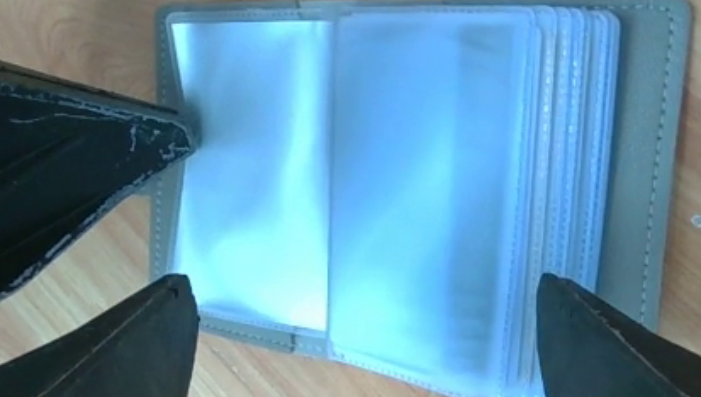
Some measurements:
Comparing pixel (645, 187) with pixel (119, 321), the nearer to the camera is pixel (119, 321).
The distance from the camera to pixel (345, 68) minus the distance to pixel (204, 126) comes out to -0.041 meters.
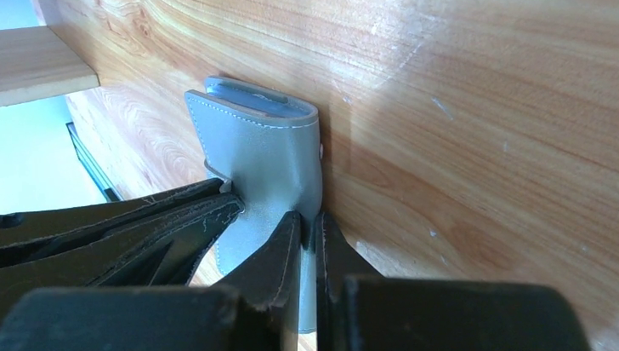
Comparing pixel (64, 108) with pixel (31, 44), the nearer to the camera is pixel (31, 44).
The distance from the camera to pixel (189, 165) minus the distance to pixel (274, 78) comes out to 0.111 meters.
